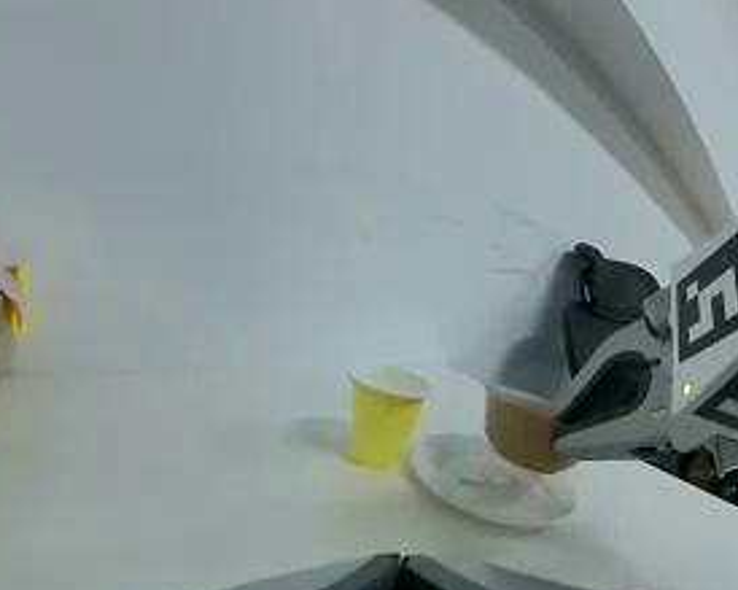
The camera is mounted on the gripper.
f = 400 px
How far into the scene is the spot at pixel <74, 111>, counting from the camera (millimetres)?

I'd say 357 millimetres.

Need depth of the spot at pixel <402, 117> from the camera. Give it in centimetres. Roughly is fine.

57 centimetres from the camera.

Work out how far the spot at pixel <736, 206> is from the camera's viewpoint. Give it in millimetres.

Around 1352 millimetres.

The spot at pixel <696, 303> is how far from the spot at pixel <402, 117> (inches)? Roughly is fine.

Around 19 inches, point to point.

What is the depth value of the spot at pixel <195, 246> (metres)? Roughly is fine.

It's 0.46 metres away.

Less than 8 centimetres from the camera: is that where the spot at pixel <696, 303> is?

no

